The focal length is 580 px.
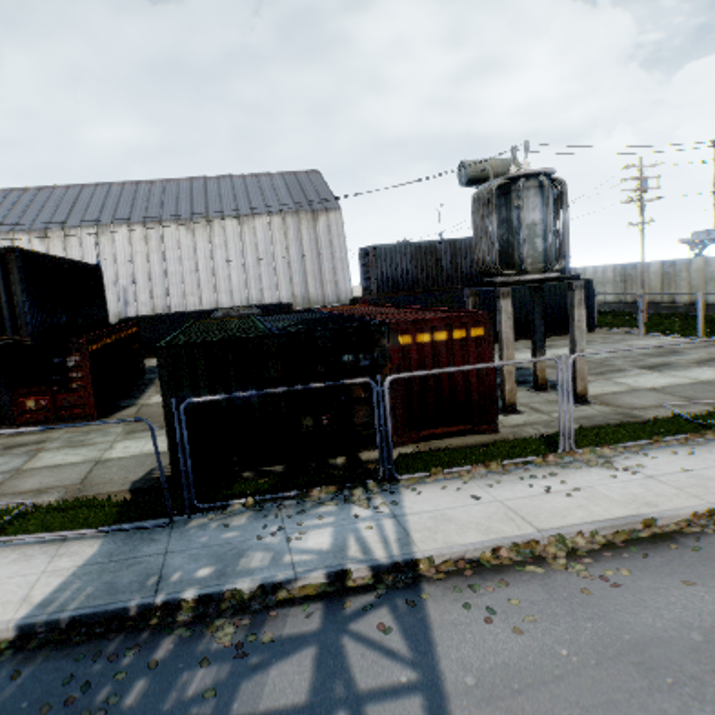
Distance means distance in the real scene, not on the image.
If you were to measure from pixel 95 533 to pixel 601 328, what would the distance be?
3357 centimetres

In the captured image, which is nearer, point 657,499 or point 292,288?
point 657,499

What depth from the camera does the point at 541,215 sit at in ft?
52.4

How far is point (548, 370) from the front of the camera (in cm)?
2271

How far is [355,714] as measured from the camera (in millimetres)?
5667

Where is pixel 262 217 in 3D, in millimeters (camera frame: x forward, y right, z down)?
(55755, -9222, -13477)

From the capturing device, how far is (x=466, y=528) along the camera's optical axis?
922cm

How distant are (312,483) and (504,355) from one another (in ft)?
22.8

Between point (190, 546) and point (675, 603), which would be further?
point (190, 546)

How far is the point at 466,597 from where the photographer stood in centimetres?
761

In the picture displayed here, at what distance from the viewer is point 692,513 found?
9.32 m

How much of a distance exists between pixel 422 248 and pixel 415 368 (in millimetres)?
20796

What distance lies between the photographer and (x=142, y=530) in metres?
10.1

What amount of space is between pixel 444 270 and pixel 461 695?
96.9 feet

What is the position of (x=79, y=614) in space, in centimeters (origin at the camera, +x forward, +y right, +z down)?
(745, -368, 338)

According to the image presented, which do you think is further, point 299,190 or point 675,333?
point 299,190

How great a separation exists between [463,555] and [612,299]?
42.0m

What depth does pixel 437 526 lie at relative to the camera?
30.7 feet

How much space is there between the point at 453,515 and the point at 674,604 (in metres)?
3.41

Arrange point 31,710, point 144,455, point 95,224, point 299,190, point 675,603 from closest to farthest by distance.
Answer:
point 31,710
point 675,603
point 144,455
point 95,224
point 299,190

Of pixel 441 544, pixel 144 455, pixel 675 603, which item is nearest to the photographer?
pixel 675 603

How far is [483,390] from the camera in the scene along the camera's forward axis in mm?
14288

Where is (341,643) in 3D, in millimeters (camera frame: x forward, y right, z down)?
(6810, -207, 3359)
